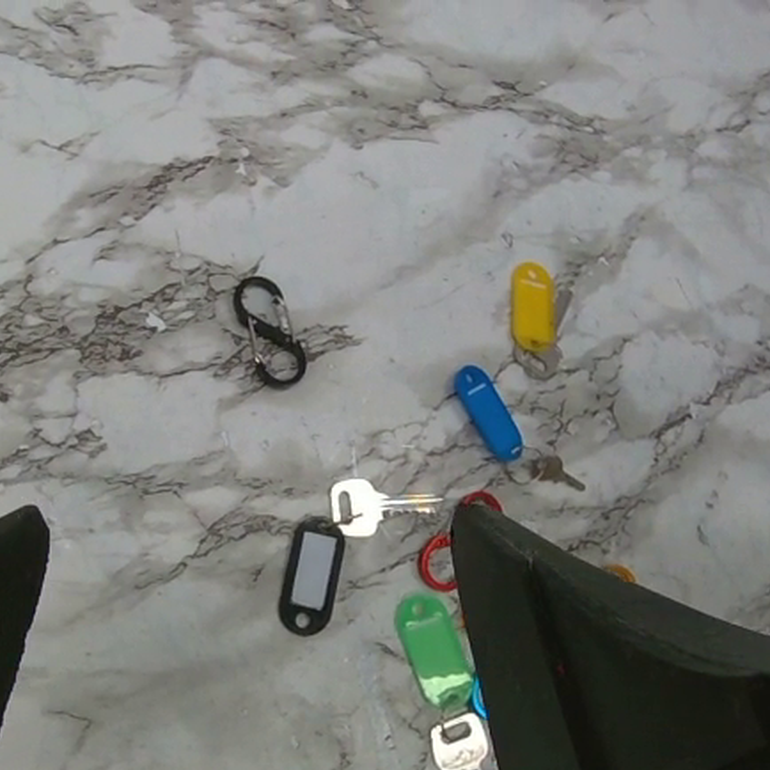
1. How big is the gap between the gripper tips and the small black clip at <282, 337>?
16.3 centimeters.
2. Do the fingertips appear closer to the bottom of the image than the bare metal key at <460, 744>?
No.
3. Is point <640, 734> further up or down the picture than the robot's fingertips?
Down.
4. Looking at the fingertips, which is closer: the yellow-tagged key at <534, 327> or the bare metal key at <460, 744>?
The bare metal key.
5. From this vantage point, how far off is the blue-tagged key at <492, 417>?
31.9 centimeters.
